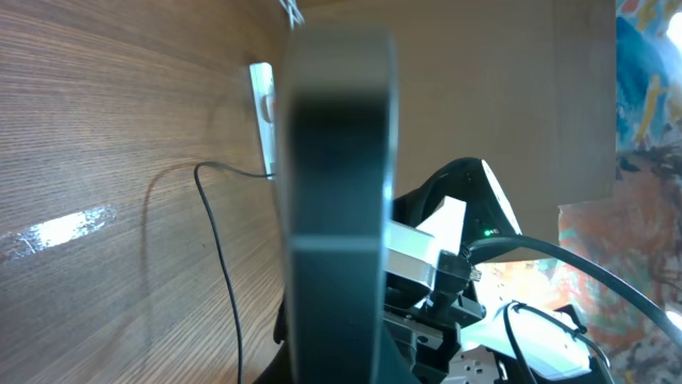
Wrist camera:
> What's the distance to the spot at (65, 242) from the camera position?
1: 12.2 cm 2: 24.7 cm 3: 6.0 cm 4: 49.9 cm
2: 24.7 cm
> What's the distance to the spot at (202, 181) from the camera position?
1: 27.9 cm 2: 42.4 cm
2: 42.4 cm
> What's the distance to the spot at (668, 63) from the camera position?
1: 76.4 cm 2: 362.5 cm 3: 128.4 cm 4: 215.8 cm
4: 215.8 cm
